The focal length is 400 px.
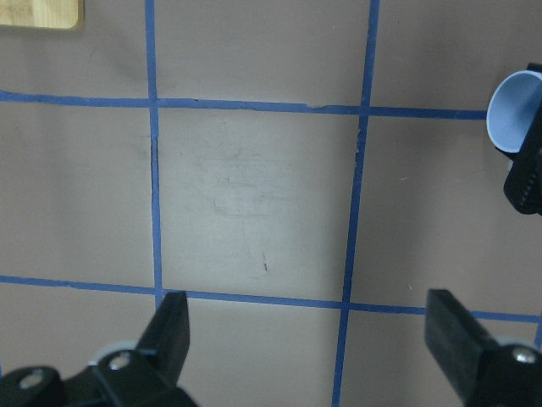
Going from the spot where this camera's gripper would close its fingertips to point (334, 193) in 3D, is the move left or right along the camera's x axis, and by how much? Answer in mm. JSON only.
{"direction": "right", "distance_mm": 55}

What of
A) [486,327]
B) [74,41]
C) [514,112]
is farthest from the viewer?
[486,327]

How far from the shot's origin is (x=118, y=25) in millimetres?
435

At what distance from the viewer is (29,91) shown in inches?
18.14

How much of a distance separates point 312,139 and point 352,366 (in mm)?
298

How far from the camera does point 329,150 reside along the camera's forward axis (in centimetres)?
44.9

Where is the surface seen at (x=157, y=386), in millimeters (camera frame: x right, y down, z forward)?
(-26, 39, 84)

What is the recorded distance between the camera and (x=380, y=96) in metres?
0.430

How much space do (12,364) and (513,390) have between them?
2.182 feet

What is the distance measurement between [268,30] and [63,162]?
0.288 metres

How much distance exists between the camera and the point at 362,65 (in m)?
0.424

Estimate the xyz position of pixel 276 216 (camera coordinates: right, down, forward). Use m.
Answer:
(-0.002, 0.017, 0.473)

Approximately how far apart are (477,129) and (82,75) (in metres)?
0.445

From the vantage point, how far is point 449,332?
124 millimetres

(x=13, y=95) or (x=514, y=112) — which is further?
(x=13, y=95)

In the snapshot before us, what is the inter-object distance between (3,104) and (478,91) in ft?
1.772

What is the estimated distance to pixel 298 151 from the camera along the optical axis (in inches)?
17.82

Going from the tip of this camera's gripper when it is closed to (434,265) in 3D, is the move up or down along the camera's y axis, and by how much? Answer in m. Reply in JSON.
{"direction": "down", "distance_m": 0.037}

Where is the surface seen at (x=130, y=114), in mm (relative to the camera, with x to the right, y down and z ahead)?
(-170, -102, 458)

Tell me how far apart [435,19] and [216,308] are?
0.418 meters

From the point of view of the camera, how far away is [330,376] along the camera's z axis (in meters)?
0.520

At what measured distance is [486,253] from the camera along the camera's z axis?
0.464 metres

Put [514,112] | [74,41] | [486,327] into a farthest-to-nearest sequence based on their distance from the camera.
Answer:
1. [486,327]
2. [74,41]
3. [514,112]

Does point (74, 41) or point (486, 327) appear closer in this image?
point (74, 41)

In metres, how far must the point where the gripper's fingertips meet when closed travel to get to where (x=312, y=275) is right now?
0.334

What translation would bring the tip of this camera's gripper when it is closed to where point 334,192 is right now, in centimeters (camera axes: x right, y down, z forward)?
(5.4, -5.0, 30.1)

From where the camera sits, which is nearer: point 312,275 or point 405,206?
point 405,206
